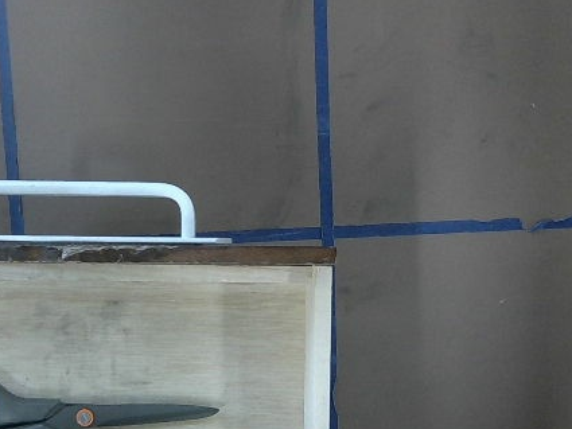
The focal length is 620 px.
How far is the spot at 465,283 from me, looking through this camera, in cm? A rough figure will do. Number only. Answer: 51
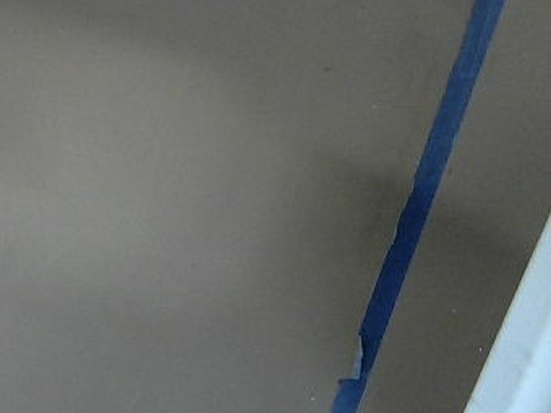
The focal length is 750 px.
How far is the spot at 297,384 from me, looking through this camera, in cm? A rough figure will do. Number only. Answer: 27
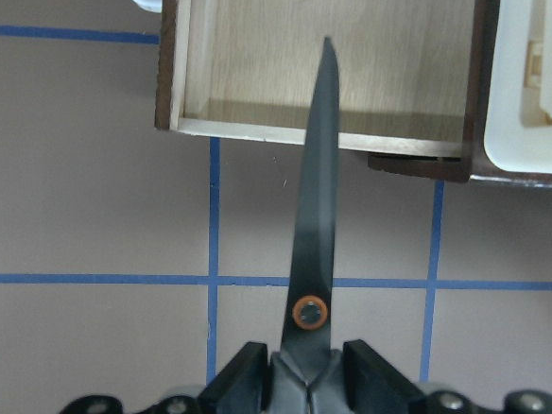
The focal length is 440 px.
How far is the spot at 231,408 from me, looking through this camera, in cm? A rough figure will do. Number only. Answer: 11
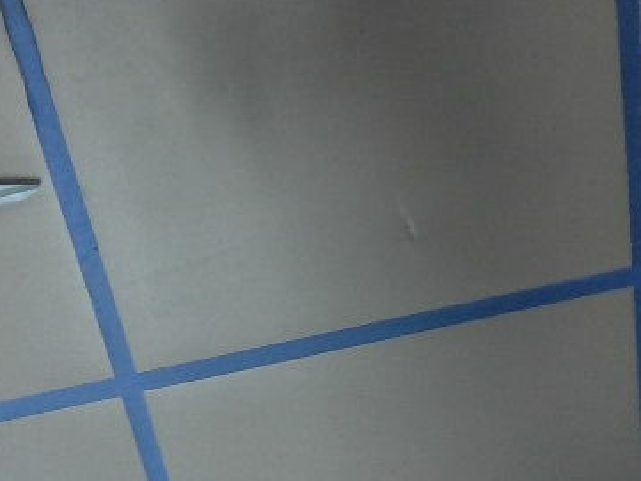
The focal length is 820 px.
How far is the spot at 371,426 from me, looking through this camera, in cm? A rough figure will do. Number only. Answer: 40
